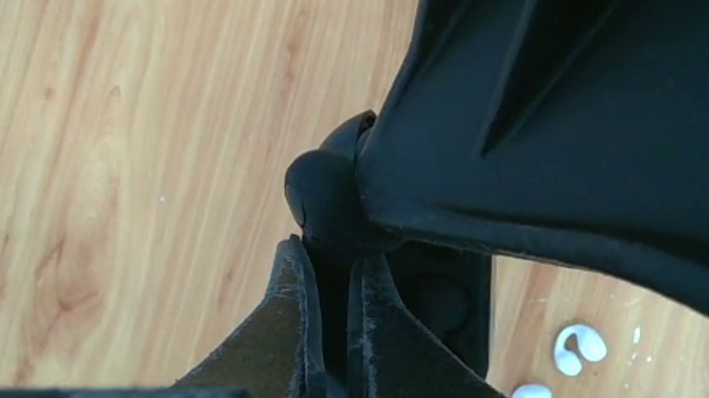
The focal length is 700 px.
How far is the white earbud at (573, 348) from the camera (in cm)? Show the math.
Real span ≈ 2.7 cm
Edge pixels: (555, 361), (598, 333)
Apparent span = √((598 - 555)² + (361 - 333)²) = 51 px
Distance from the camera = focal length × real span / apparent span = 700 × 2.7 / 51 = 37.1 cm
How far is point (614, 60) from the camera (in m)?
0.07
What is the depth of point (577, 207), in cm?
7.3
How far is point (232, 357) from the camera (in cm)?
8.6
